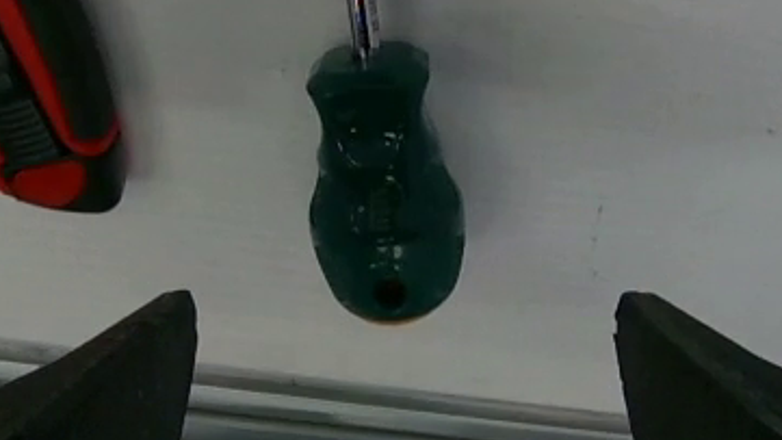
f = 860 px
Gripper needs clearance from the metal rail at <360, 406>. Right or left?
Right

where is the green screwdriver at <386, 178> relative to the metal rail at <360, 406> in camera left/right, up/down, forward/back terms?
Right by 0.010 m, up by 0.065 m and back by 0.078 m

